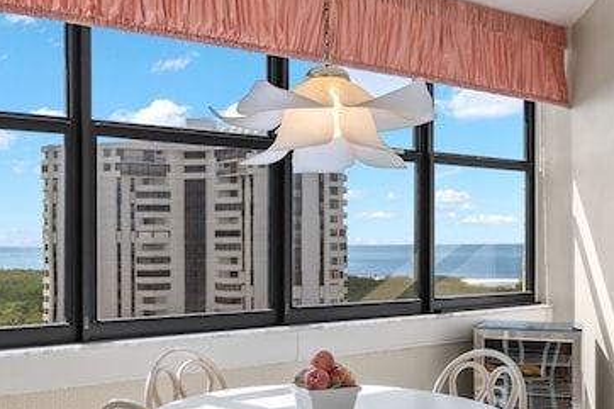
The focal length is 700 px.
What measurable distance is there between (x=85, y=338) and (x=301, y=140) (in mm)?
1352

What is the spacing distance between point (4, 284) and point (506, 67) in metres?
2.87

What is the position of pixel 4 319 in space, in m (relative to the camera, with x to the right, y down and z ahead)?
(-1.18, 0.45, 2.65)

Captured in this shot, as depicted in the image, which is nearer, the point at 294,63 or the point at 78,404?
the point at 78,404

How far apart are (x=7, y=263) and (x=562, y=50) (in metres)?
3.32

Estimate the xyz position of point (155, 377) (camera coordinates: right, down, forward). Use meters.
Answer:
(-0.55, 0.63, 2.50)

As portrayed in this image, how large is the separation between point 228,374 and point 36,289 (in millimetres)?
889

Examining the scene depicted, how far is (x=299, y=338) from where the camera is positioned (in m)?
3.25

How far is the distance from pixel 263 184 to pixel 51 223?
41.5 inches

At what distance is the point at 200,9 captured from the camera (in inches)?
116

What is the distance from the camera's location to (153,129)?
3037mm

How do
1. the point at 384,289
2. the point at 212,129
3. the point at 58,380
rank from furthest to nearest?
the point at 384,289, the point at 212,129, the point at 58,380

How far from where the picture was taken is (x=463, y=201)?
422cm

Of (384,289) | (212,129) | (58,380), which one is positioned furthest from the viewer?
(384,289)

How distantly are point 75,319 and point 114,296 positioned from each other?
0.66 ft

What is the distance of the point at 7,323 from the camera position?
2.66 m

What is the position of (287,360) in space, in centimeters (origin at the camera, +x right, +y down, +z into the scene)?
(-9, 72, 320)

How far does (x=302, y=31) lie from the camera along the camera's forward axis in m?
3.23

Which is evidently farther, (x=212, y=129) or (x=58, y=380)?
(x=212, y=129)

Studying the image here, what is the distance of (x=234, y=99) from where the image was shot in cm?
334

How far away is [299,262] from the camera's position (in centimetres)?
353

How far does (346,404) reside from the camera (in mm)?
2145

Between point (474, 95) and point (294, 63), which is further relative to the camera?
point (474, 95)
